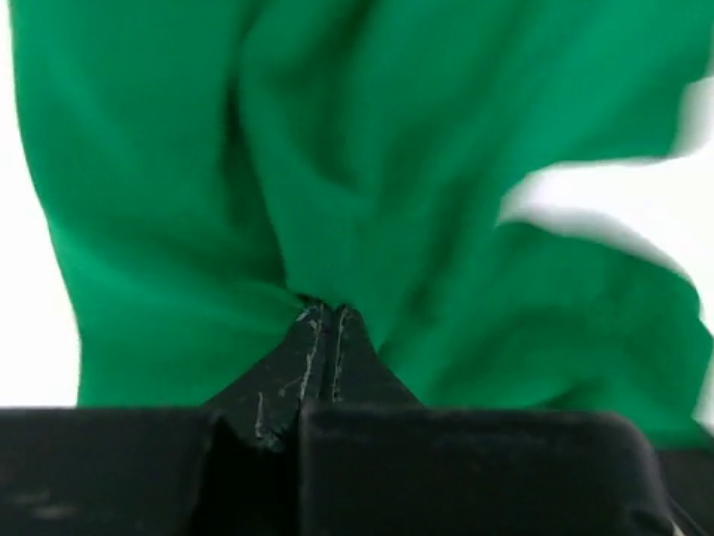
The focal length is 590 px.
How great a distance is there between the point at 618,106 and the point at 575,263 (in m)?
0.082

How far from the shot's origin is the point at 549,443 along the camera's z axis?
34mm

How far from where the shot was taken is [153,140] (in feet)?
0.640

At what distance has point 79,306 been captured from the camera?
206 millimetres

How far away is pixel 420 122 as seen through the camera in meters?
0.223

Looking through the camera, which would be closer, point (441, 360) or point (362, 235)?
point (362, 235)

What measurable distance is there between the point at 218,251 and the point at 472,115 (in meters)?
0.110

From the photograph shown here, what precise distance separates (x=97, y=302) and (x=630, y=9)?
23.7 cm

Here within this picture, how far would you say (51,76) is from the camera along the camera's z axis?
176 mm

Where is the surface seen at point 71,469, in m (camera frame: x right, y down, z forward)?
(-0.016, 0.011, 0.033)

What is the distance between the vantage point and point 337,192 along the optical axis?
8.60 inches

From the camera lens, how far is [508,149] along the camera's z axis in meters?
0.241

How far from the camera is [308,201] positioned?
0.215 metres

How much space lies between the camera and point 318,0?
193 mm

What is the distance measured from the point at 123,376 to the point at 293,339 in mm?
133

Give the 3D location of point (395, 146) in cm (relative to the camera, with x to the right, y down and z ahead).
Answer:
(1.5, -4.7, 22.4)

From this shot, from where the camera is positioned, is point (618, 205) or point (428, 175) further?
point (618, 205)

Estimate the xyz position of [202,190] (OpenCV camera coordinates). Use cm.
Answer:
(-5.4, -2.7, 20.5)

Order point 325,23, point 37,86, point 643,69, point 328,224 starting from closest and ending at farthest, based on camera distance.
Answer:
point 37,86 → point 325,23 → point 328,224 → point 643,69

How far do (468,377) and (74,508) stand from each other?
10.31 inches

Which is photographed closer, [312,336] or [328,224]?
[312,336]

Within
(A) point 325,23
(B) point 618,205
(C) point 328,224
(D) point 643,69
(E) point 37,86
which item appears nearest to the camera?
(E) point 37,86

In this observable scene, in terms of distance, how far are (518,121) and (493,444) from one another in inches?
8.78
